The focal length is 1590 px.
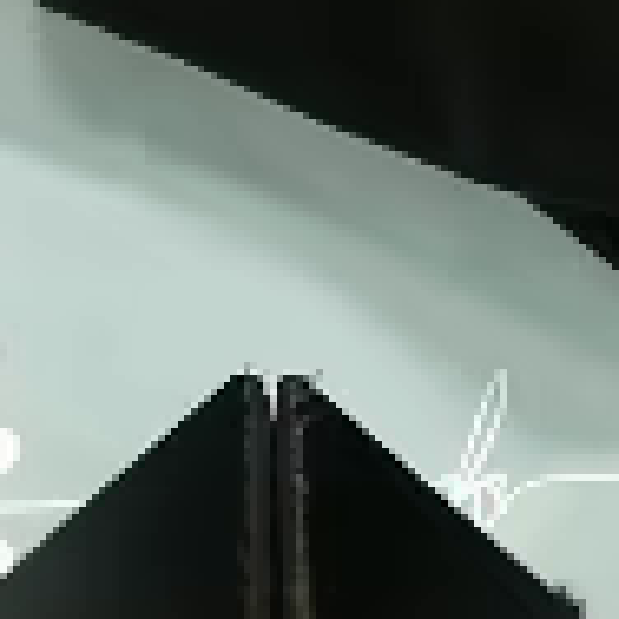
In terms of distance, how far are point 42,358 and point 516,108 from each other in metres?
0.128

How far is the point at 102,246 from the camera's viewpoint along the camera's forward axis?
12.11 inches

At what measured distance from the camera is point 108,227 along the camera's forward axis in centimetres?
30.8

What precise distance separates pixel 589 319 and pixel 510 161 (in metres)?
0.051

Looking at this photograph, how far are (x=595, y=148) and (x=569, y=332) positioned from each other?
45mm

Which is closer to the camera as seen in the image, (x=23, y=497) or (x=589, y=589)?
(x=23, y=497)

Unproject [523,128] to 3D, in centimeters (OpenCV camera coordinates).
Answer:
(4.9, -4.2, 36.4)

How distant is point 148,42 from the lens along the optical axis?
0.307m

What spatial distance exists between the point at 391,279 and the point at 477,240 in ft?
0.087

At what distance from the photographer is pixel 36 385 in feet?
0.989

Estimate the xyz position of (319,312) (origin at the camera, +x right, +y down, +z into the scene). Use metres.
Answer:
(0.002, 0.001, 0.340)

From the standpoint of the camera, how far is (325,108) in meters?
0.333

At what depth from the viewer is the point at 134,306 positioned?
0.313m

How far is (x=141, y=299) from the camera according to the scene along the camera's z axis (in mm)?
314

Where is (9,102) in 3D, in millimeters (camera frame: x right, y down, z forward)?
(-56, -39, 293)

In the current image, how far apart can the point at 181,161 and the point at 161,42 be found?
2.4 cm

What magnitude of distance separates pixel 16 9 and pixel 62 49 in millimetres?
12

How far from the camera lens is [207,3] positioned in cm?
31.3

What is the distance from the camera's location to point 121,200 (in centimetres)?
30.9
